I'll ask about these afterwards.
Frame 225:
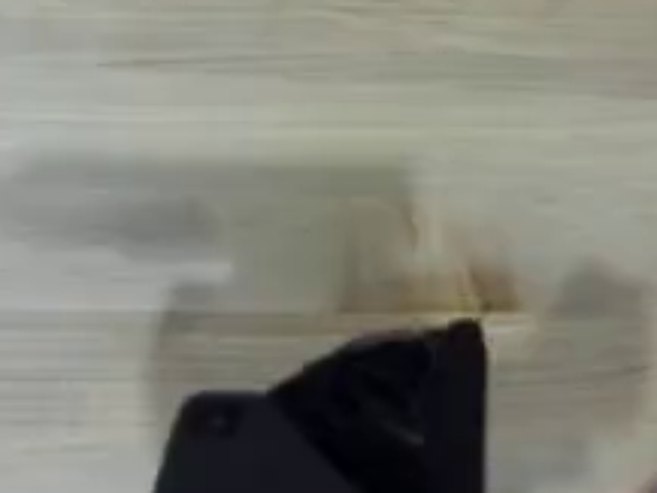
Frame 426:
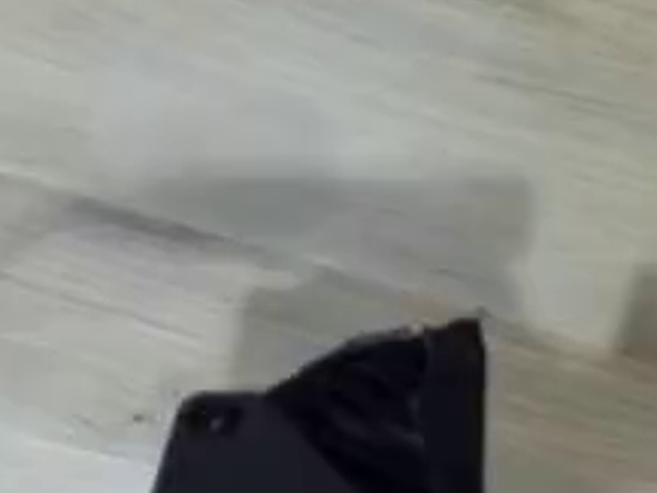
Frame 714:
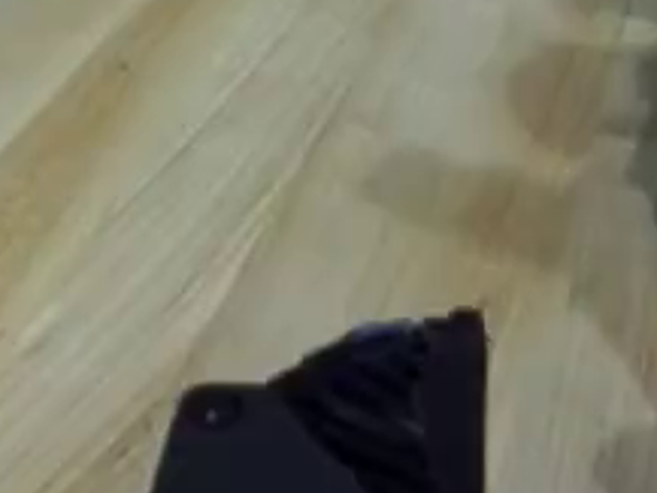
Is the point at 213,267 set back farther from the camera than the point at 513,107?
No.
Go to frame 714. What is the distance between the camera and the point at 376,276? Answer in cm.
Approx. 33.8 centimeters.
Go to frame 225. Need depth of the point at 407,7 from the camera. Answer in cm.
Approx. 44.5 centimeters.
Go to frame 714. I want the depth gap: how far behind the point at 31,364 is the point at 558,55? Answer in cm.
Approx. 11.3 centimeters.
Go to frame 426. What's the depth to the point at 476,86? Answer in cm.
Approx. 44.6 centimeters.
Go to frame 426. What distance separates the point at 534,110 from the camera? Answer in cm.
Approx. 44.6 centimeters.
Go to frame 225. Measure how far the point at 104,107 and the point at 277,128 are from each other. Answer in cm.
Approx. 6.4 centimeters.
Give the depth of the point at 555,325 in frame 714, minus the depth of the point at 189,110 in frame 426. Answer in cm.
-12.0 centimeters.
